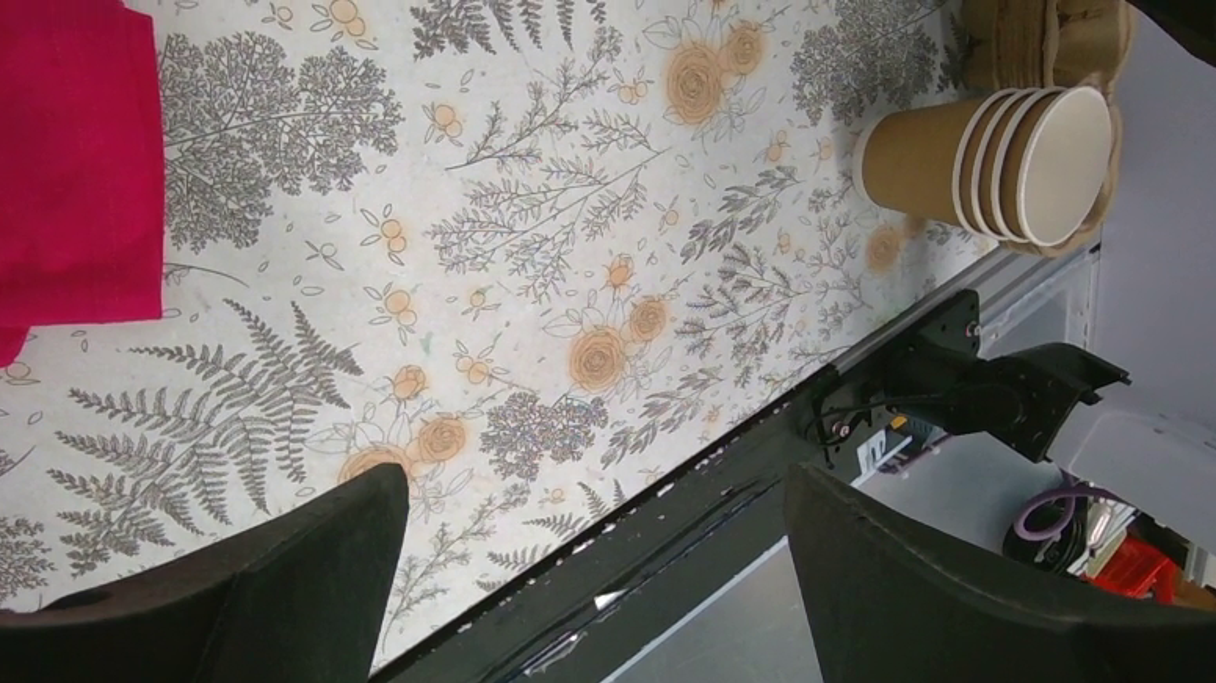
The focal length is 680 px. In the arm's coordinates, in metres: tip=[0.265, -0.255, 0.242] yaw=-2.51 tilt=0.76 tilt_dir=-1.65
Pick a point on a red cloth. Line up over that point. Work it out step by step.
Red cloth: pixel (54, 188)
Spot straight below the gripper: (360, 294)
Offset right in the picture ≈ -0.110 m
Offset up in the picture ≈ 0.053 m
Picture right, in the arm's axes = (cos(yaw), sin(yaw)) = (cos(-2.51), sin(-2.51)) = (-0.807, -0.590)
Picture up, in the arm's axes = (-sin(yaw), cos(yaw)) = (0.590, -0.807)
Move = offset right · picture right + offset up · picture up = -0.110 · (-0.807, -0.590) + 0.053 · (0.590, -0.807) = (0.120, 0.022) m
Goal = tip + move = (0.265, -0.255) + (0.120, 0.022) = (0.385, -0.233) m
Distance to move = √(0.120² + 0.022²) = 0.122 m
Lined up to begin with (within 0.02 m)? 0.122 ≥ 0.02, so no
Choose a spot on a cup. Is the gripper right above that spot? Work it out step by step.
Cup: pixel (1060, 148)
Spot straight below the gripper: (360, 294)
Offset right in the picture ≈ 0.360 m
Offset up in the picture ≈ 0.071 m
Picture right, in the arm's axes = (cos(yaw), sin(yaw)) = (cos(-2.51), sin(-2.51)) = (-0.807, -0.590)
Picture up, in the arm's axes = (-sin(yaw), cos(yaw)) = (0.590, -0.807)
Move = offset right · picture right + offset up · picture up = 0.360 · (-0.807, -0.590) + 0.071 · (0.590, -0.807) = (-0.249, -0.270) m
Goal = tip + move = (0.265, -0.255) + (-0.249, -0.270) = (0.016, -0.525) m
Distance to move = √((-0.249)² + (-0.270)²) = 0.367 m
Lined up (within 0.02 m)? 0.367 ≥ 0.02, so no
